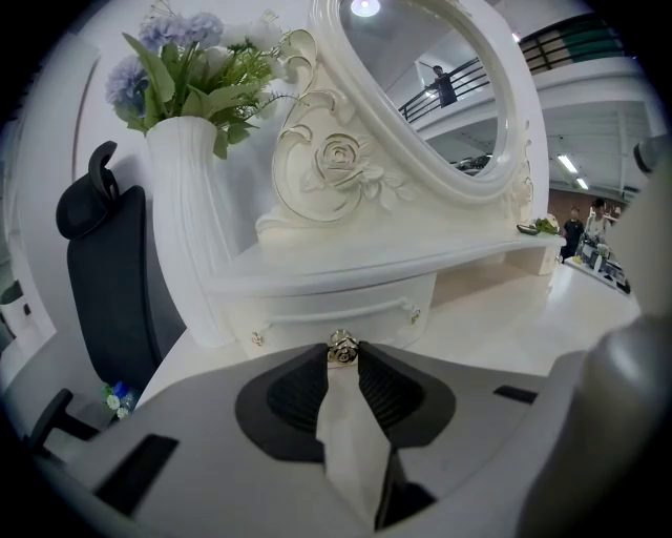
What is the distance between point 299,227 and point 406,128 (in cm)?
20.7

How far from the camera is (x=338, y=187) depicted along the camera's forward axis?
0.192 metres

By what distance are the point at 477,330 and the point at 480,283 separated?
0.126 meters

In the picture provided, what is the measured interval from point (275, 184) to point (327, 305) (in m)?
0.164

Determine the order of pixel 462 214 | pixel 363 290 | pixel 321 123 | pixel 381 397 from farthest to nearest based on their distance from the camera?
pixel 462 214 > pixel 321 123 > pixel 363 290 > pixel 381 397

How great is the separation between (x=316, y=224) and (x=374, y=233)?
85 millimetres

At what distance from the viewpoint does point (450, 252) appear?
115 millimetres

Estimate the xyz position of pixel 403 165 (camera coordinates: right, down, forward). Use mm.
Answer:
(94, -150, 197)

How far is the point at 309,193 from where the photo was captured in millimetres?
189

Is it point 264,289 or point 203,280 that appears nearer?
point 264,289

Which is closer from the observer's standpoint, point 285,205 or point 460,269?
point 285,205

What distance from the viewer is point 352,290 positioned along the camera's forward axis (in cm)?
10.9

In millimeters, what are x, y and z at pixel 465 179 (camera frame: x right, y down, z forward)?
(220, -156, 210)

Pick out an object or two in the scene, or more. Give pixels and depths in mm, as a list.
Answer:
- small metal knob (340, 346): 105 mm
- drawer (348, 306): 117 mm

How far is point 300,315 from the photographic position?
0.114 m

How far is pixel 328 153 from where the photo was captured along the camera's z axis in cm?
16.9

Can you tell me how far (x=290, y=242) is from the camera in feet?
0.675

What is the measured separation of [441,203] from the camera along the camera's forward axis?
0.232m
